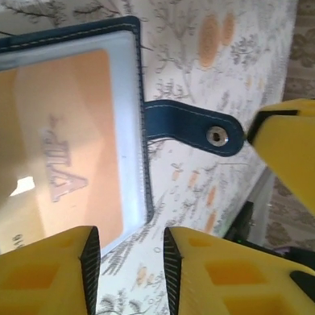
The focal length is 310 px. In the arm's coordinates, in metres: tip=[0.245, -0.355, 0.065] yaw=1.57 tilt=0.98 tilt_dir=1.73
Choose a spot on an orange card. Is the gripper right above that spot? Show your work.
Orange card: at (47, 165)
Where the gripper would land: (53, 205)
Gap right in the picture ≈ -0.001 m
Gap up in the picture ≈ 0.016 m
Picture right, in the arm's axes = (cos(yaw), sin(yaw)) = (cos(1.57), sin(1.57)) = (0.001, 1.000)
Picture up, in the arm's axes = (-sin(yaw), cos(yaw)) = (-1.000, 0.001)
Move = gap right × picture right + gap up × picture up = -0.001 × (0.001, 1.000) + 0.016 × (-1.000, 0.001) = (-0.016, -0.001) m
Target = tip + move = (0.245, -0.355) + (-0.016, -0.001) = (0.229, -0.356) m
Length of the move = √((-0.016)² + (-0.001)²) = 0.016 m
Lined up (within 0.02 m)? 0.016 < 0.02, so yes
